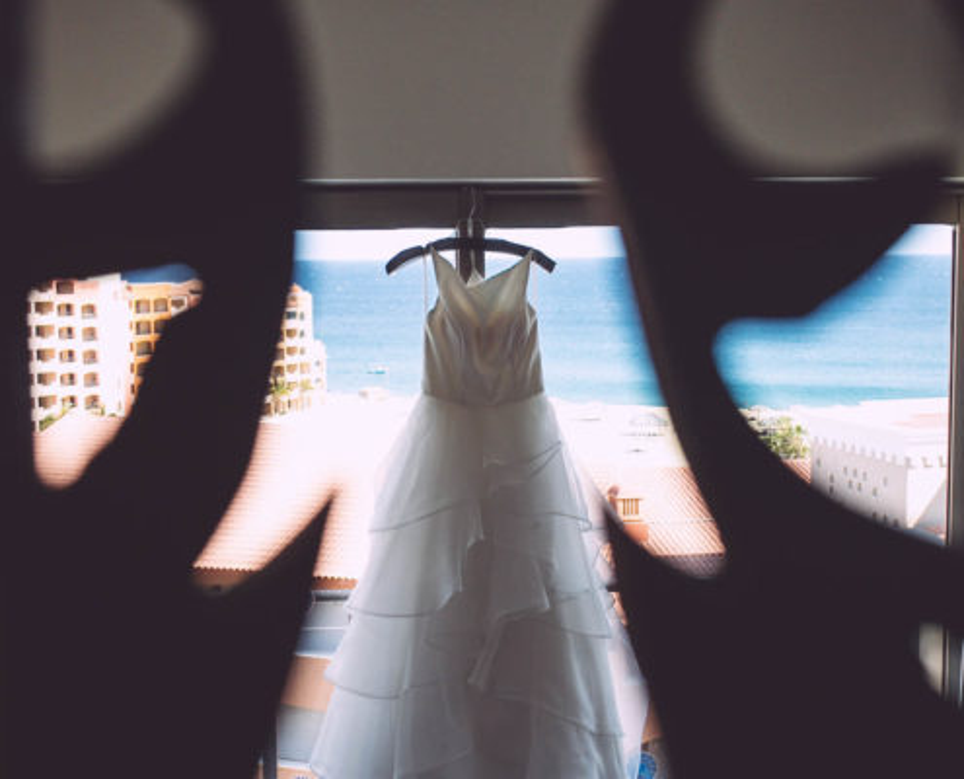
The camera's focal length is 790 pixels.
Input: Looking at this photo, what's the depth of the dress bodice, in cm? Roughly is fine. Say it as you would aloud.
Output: one hundred ninety-eight centimetres
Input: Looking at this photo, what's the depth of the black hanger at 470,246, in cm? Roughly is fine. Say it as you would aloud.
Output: two hundred five centimetres
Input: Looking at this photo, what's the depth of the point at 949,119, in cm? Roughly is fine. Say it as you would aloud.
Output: two hundred thirty-two centimetres
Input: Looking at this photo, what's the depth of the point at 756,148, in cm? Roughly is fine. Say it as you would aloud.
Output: two hundred twenty-nine centimetres
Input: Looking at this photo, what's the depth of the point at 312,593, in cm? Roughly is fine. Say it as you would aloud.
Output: two hundred thirty-eight centimetres
